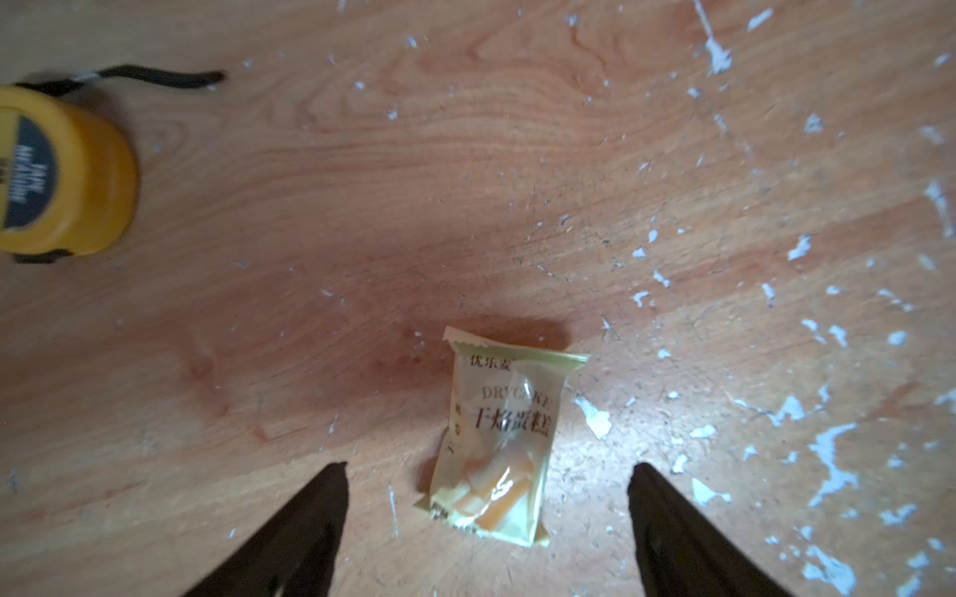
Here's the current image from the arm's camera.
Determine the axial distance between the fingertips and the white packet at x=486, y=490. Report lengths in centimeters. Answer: 1.5 cm
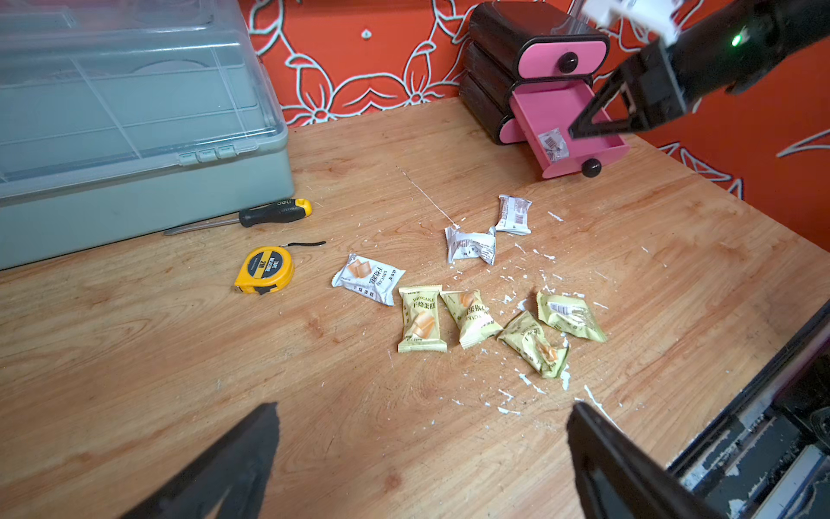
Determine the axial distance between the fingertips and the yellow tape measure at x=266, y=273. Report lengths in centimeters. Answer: 24.4 cm
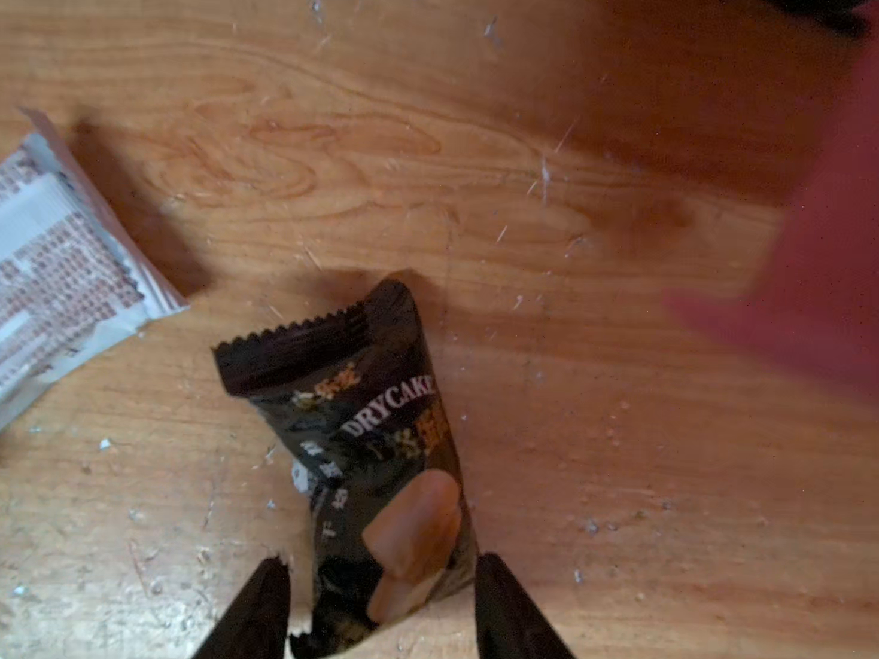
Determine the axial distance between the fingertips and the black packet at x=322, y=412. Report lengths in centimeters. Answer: 1.3 cm
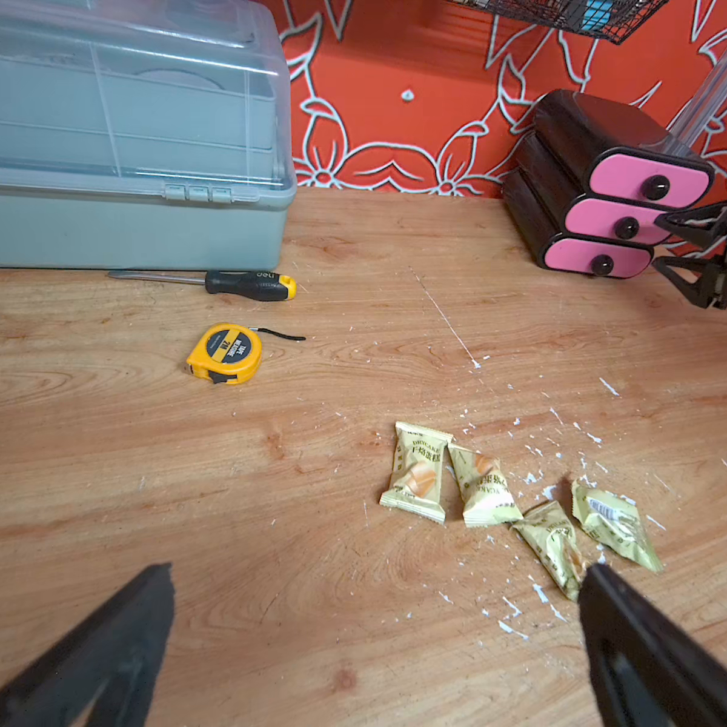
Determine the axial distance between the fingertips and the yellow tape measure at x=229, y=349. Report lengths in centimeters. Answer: 28.1 cm
